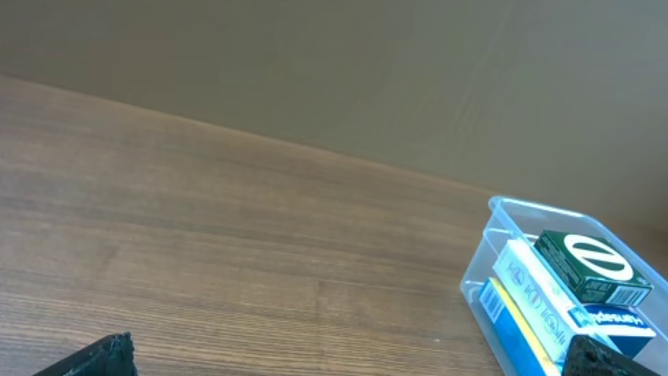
**What's the distance from my viewpoint to pixel (81, 162)?
(A) 17.3 in
(B) 34.9 in
(C) 8.6 in**
A

**Pixel (318, 233) is how far from pixel (174, 94)?
(A) 6.7 in
(B) 11.0 in**
B

**How far away does pixel (321, 336) sit from the point where this was shot?
(A) 4.1 in
(B) 7.4 in
(C) 23.3 in
(D) 13.1 in**
D

**Say whether pixel (174, 94) is located less than 60 in from the camera that shot this.
(A) Yes
(B) No**
A

**Which of pixel (505, 29) and pixel (318, 233) is at the greater distance from the camera?
(A) pixel (505, 29)
(B) pixel (318, 233)**
A

**I want to know how far pixel (613, 181) is from the camera.
(A) 8.1 in
(B) 27.9 in
(C) 15.0 in**
B

